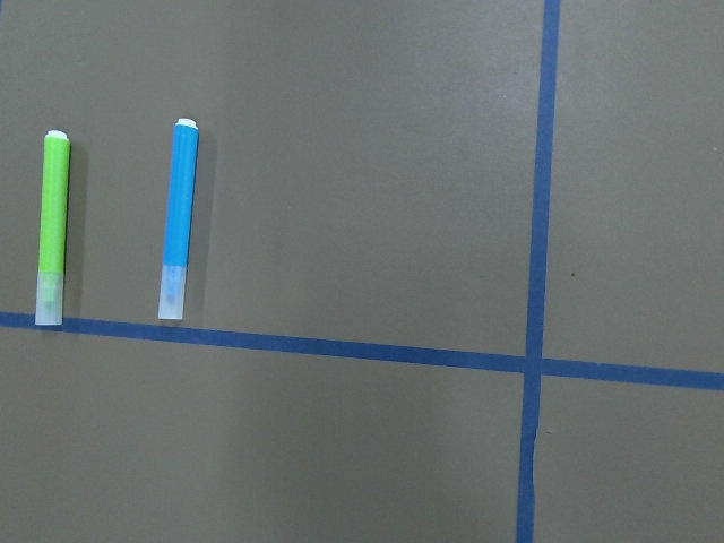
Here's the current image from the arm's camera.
the spot at pixel (x=408, y=493) depth value:
31.8 cm
the spot at pixel (x=363, y=110) camera depth:
34.6 cm
straight-line distance the spot at pixel (x=301, y=57) to the spot at pixel (x=283, y=278):
15.2 cm
relative depth the spot at pixel (x=43, y=67) wrt the spot at pixel (x=465, y=333):
5.3 cm
the spot at pixel (x=408, y=493) / the spot at pixel (x=43, y=67) distance:
39.0 cm
camera range to the spot at pixel (x=283, y=278):
34.1 cm
sensor-to-spot at pixel (x=494, y=201) distance:
33.0 cm
the spot at pixel (x=301, y=57) depth from viewpoint:
35.5 cm
